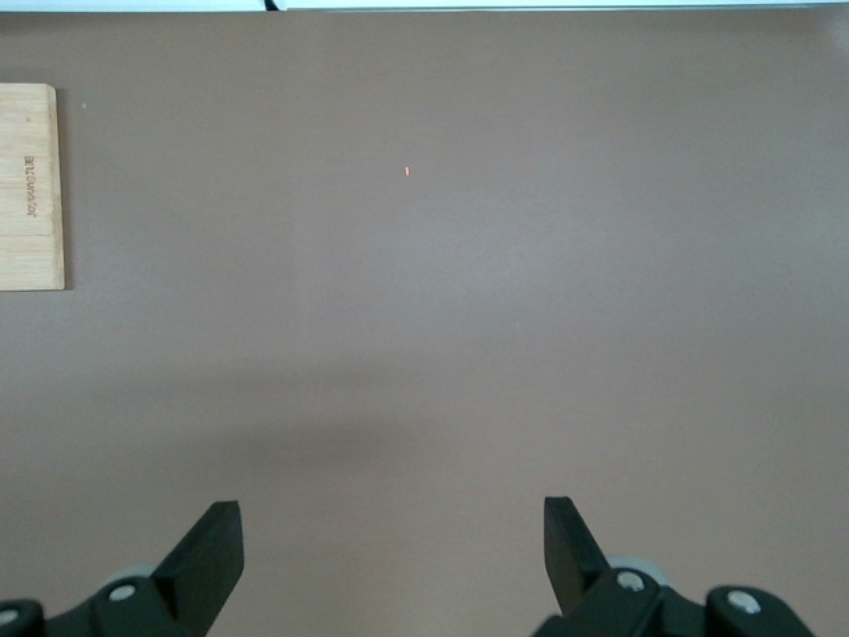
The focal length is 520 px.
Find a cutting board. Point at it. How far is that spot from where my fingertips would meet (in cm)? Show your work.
Where the fingertips would meet: pixel (394, 507), depth: about 16.4 cm
Cutting board: pixel (31, 198), depth: about 58.8 cm
Forward = object depth - fingertip depth = 58.8 - 16.4 = 42.4 cm
Right of the fingertips: about -44.8 cm
Down from the fingertips: about -20.1 cm
Distance = sqrt(forward^2 + right^2 + down^2) = sqrt(42.4^2 + (-44.8)^2 + (-20.1)^2) = 64.9 cm
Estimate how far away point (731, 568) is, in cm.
65.4
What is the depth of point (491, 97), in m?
0.624
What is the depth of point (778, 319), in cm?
64.5
